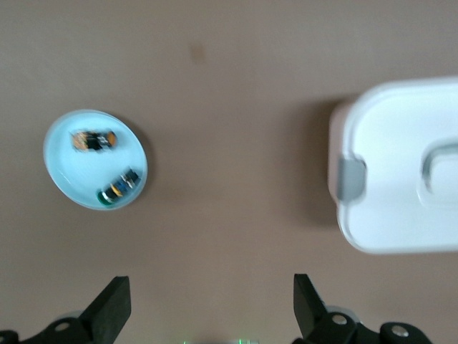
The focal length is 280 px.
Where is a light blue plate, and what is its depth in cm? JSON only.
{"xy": [80, 173], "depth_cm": 53.5}
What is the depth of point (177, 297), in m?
0.619
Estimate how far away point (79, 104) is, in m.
0.497
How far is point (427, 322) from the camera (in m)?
0.633
